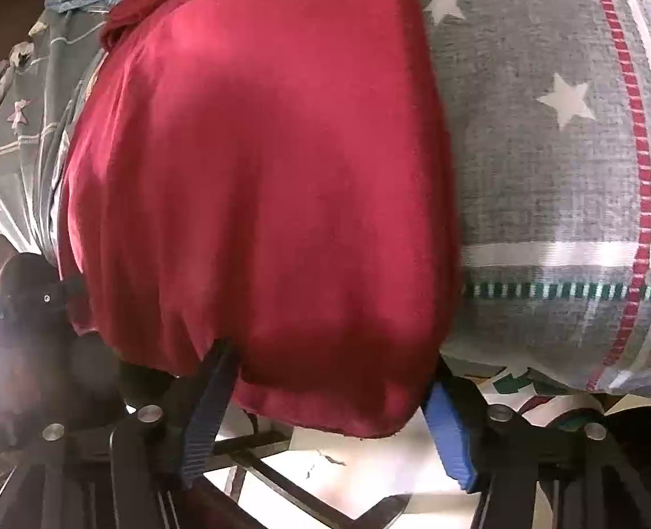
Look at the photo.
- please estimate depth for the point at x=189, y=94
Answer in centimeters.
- 13.4 centimeters
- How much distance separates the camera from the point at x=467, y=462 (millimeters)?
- 66 millimeters
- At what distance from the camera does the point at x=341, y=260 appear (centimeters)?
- 9.7 centimeters
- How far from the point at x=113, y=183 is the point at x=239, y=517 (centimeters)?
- 35.4 centimeters
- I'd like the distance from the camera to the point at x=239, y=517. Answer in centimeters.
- 30.6 centimeters
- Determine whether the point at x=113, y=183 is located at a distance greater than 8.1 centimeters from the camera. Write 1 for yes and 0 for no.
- 1
